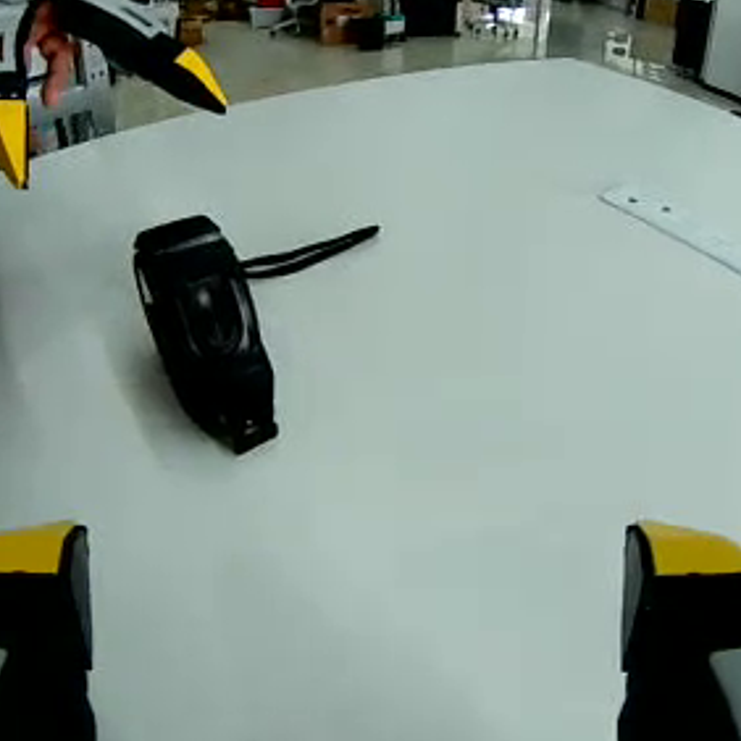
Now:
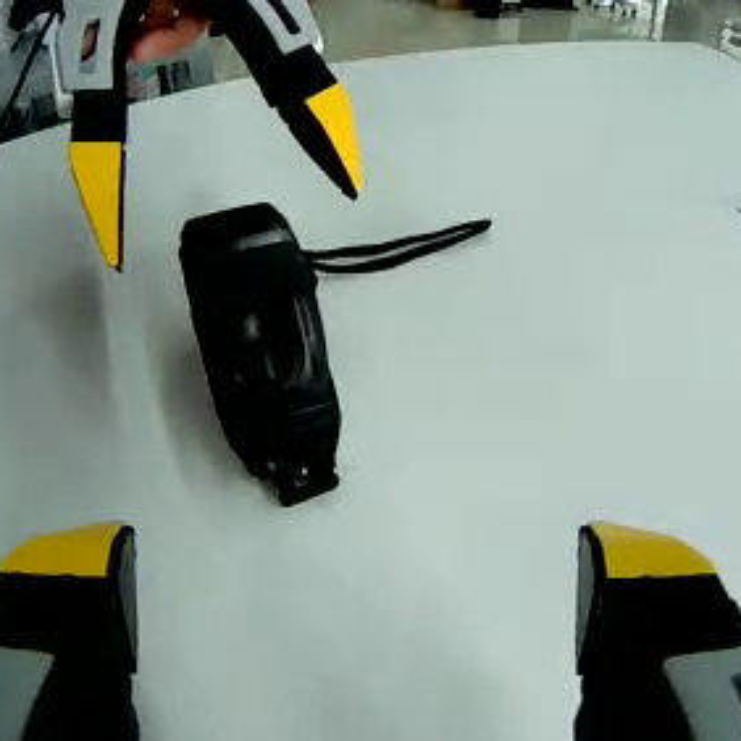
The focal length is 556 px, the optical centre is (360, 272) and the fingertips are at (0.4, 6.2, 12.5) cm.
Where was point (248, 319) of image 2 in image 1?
[200, 291]
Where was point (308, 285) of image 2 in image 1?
[240, 273]
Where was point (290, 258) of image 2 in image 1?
[223, 252]
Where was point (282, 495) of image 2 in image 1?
[234, 443]
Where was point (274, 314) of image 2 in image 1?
[218, 293]
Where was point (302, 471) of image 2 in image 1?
[248, 421]
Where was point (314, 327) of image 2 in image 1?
[247, 303]
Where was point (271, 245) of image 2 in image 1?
[208, 244]
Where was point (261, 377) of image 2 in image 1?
[211, 345]
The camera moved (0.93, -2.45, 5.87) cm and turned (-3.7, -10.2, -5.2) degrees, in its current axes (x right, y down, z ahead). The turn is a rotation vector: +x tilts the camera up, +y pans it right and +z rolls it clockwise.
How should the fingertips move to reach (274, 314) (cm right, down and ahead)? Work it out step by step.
In image 1: (218, 293)
Lens distortion: small
With the camera's turn undone = (218, 293) rotated by (3.7, 10.2, 5.2) degrees = (320, 249)
Parallax in y = 249 - 314 = -65 px
Pixels from centre = 249 - 272 = -23 px
Depth = (focal length * move down - pixels from centre * move ahead) / parallax = (556 * (-2.45) - (-23) * 5.87) / (-65) = (-1362.2 - (-135.01)) / (-65) = -1227.19 / (-65) = 18.9 cm
Right of the camera = (x - centre x) * depth / focal length = (274 - 360) * 18.9 / 556 = -2.9 cm
Down from the camera = (y - centre y) * depth / focal length = (314 - 272) * 18.9 / 556 = 1.4 cm
From the fingertips = (right, down, depth) - fingertips = (-2.9, 1.4, 18.9) - (0.4, 6.2, 12.5) = (-3.3, -4.8, 6.4) cm
If I closed now, would that point be between the fingertips? no
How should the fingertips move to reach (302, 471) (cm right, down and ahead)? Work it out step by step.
In image 1: (248, 421)
Lens distortion: small
With the camera's turn undone = (248, 421) rotated by (3.7, 10.2, 5.2) degrees = (338, 374)
Parallax in y = 374 - 471 = -97 px
Pixels from centre = 374 - 272 = 102 px
Depth = (focal length * move down - pixels from centre * move ahead) / parallax = (556 * (-2.45) - 102 * 5.87) / (-97) = (-1362.2 - 598.74) / (-97) = -1960.94 / (-97) = 20.2 cm
Right of the camera ≈ -2.2 cm
Down from the camera ≈ 7.6 cm
From the fingertips = (right, down, depth) - fingertips = (-2.2, 7.6, 20.2) - (0.4, 6.2, 12.5) = (-2.6, 1.4, 7.7) cm
If I closed now, would that point be between the fingertips? no
